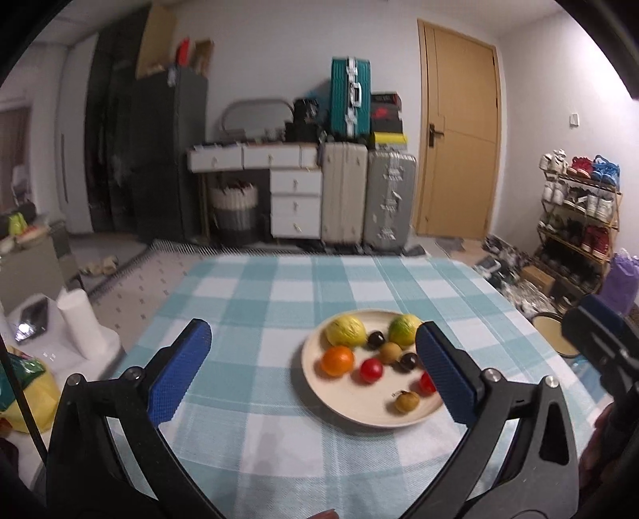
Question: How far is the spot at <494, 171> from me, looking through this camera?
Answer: About 1.8 m.

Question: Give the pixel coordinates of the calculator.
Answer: No calculator visible.

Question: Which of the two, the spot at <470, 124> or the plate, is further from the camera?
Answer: The spot at <470, 124>.

